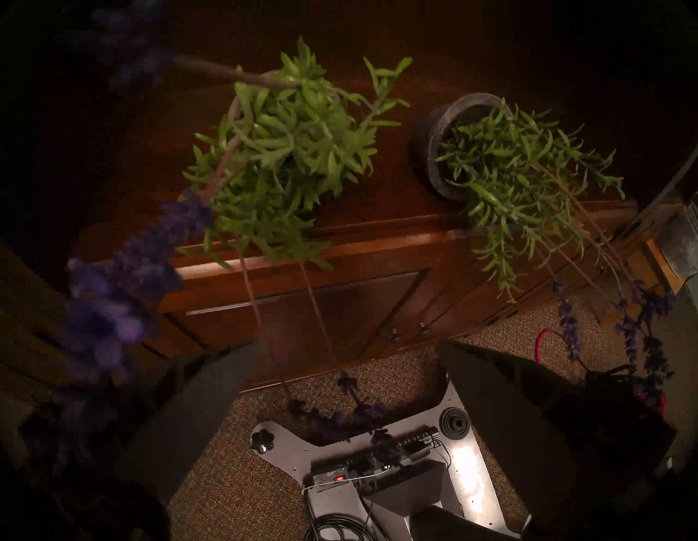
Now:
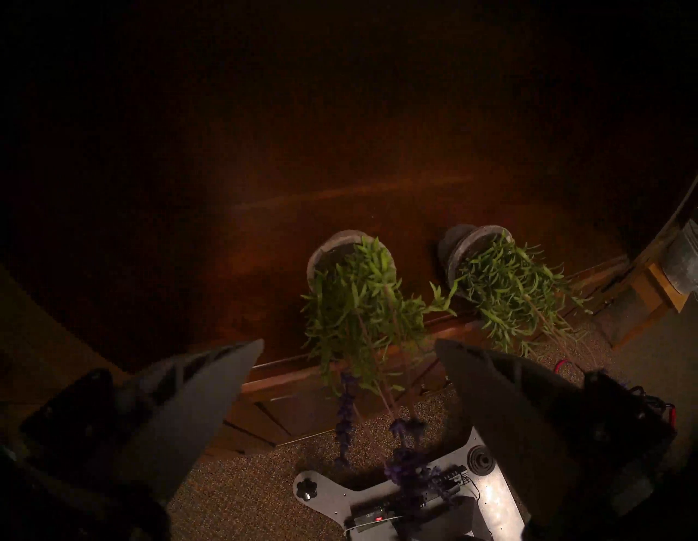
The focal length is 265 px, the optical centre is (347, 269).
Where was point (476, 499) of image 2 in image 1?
[446, 465]
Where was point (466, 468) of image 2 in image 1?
[437, 430]
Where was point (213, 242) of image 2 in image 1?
[142, 123]
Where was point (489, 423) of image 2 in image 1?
on the gripper
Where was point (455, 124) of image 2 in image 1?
[449, 18]
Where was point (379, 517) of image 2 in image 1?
[340, 477]
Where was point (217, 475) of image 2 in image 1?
hidden
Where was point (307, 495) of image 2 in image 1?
[262, 448]
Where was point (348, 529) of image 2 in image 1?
[306, 488]
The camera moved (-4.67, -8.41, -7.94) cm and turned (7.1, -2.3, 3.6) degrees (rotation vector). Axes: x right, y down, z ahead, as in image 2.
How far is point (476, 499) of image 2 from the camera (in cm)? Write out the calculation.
Match in image 1: (446, 465)
Lens distortion: too large to triangulate
Estimated depth ≈ 68.4 cm
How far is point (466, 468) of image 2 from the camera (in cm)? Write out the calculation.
Match in image 1: (437, 430)
Lens distortion: too large to triangulate
Estimated depth ≈ 74.7 cm
